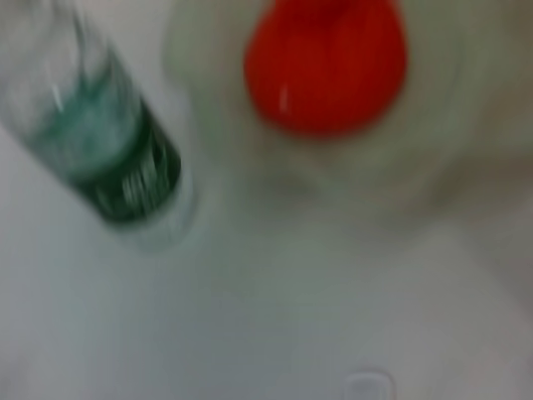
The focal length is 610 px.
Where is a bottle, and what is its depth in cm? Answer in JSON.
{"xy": [51, 76], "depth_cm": 25.3}
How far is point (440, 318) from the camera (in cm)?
29.4
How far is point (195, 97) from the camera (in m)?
0.333
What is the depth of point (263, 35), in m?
0.317
